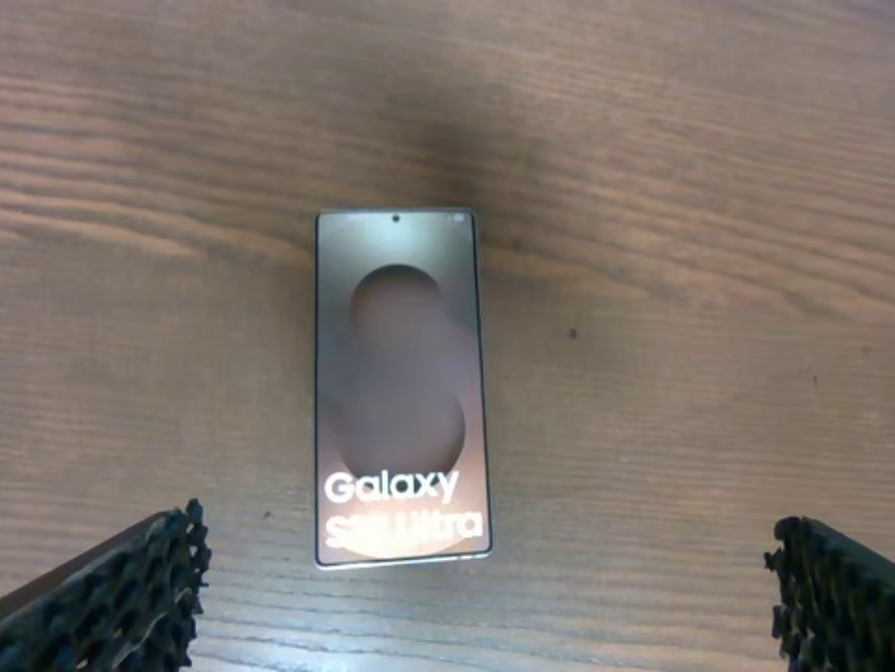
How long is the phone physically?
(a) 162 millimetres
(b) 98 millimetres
a
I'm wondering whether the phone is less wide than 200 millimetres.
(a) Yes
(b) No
a
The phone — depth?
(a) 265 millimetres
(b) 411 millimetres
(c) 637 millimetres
a
